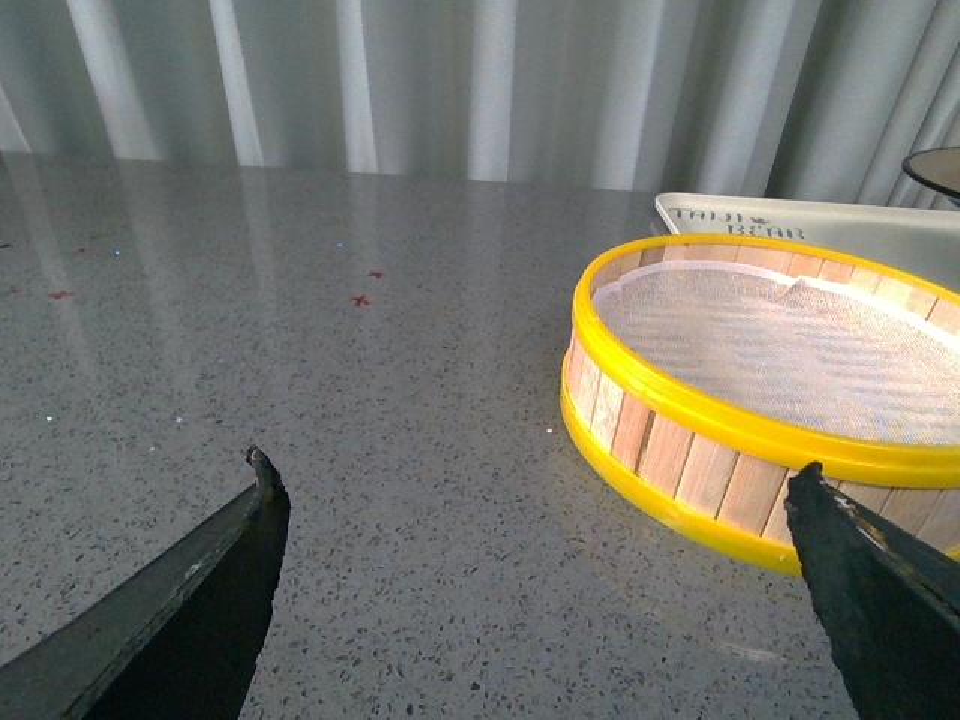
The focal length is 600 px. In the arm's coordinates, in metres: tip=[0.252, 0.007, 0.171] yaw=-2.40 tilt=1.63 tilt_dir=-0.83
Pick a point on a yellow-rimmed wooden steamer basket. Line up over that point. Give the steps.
Yellow-rimmed wooden steamer basket: pixel (701, 461)
Going straight down, the gripper lands: below the picture
Error right in the picture: about 0.081 m
Error up in the picture: about 0.113 m
Picture right, in the arm's axes = (cos(yaw), sin(yaw)) = (cos(-2.40), sin(-2.40)) = (-0.737, -0.675)
Picture up, in the arm's axes = (-sin(yaw), cos(yaw)) = (0.675, -0.737)
Move = error right * picture right + error up * picture up = 0.081 * (-0.737, -0.675) + 0.113 * (0.675, -0.737) = (0.017, -0.138) m
New position = tip + move = (0.252, 0.007) + (0.017, -0.138) = (0.269, -0.131) m
Length of the move = sqrt(0.017^2 + (-0.138)^2) = 0.139 m
Already lined up (within 0.02 m)? 0.139 >= 0.02, so no
